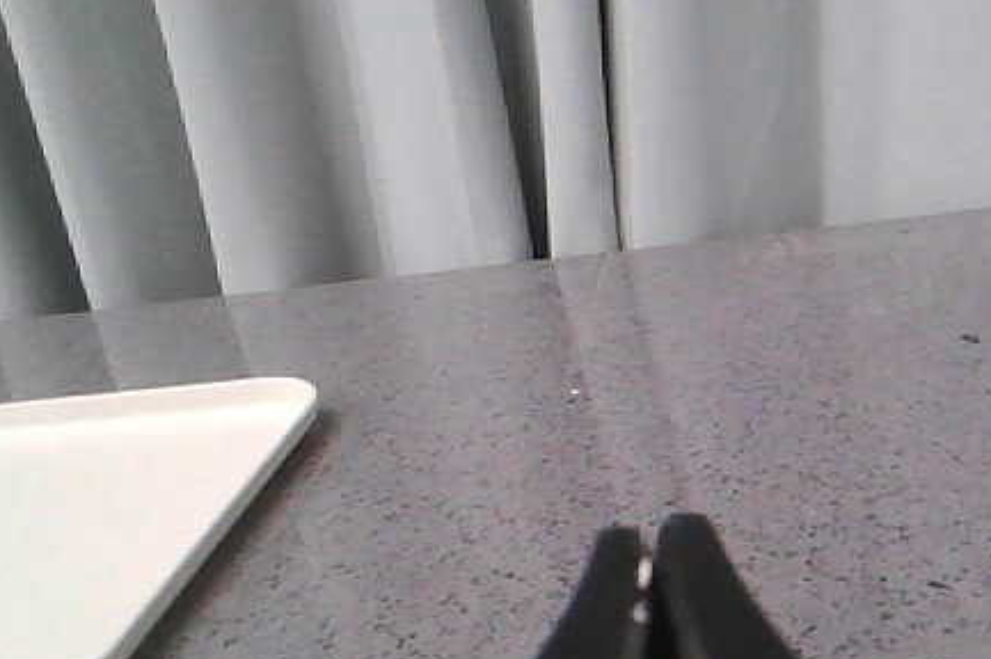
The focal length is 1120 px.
To be in line with the large cream-white rectangular plate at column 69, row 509, the fingertips should slide 8.5 inches left.
The along-axis distance from the fingertips to the large cream-white rectangular plate works out to 10.3 inches.
